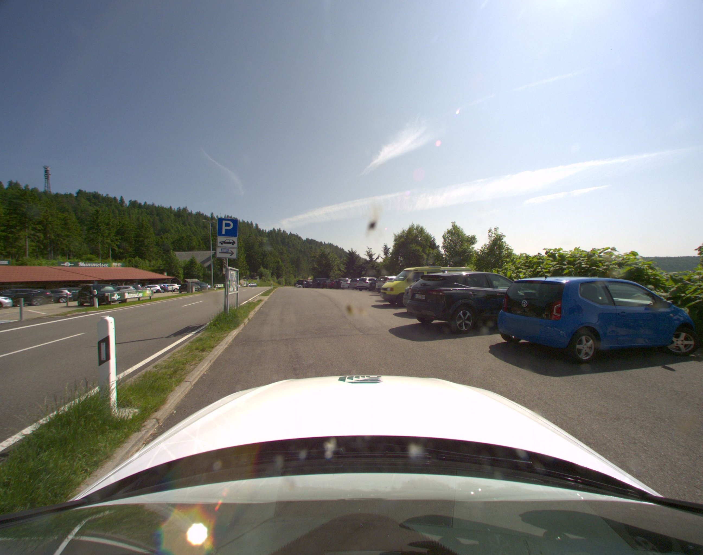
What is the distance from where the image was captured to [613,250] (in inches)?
329

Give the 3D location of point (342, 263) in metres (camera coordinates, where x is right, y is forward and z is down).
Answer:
(-3.09, 60.64, -2.94)

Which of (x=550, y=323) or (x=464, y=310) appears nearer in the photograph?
(x=550, y=323)

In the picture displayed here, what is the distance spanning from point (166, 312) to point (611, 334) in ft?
52.0

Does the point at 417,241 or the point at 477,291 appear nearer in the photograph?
the point at 477,291

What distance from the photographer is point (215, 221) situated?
8.05 metres

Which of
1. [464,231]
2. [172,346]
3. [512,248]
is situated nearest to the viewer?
[172,346]

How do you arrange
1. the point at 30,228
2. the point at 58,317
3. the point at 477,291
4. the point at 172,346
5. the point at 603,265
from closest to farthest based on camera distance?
the point at 172,346, the point at 477,291, the point at 603,265, the point at 58,317, the point at 30,228

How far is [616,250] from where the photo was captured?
8265 millimetres

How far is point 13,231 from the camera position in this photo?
64111 millimetres

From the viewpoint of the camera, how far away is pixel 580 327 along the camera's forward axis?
4.75 meters

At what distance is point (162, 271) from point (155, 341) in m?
85.1

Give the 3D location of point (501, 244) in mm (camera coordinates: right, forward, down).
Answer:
(10189, 18431, -2169)

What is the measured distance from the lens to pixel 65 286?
171 ft

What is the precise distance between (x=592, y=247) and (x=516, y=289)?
19.2ft

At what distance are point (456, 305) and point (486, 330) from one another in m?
1.25

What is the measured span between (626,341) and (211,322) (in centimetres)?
1077

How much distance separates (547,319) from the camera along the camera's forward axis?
4648 mm

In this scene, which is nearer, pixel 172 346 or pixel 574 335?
pixel 574 335

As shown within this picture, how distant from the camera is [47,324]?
10.2m

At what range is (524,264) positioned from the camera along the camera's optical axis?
1158cm

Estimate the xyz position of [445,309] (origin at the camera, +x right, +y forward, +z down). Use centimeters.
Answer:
(227, 670, 85)

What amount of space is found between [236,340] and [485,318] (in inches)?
257
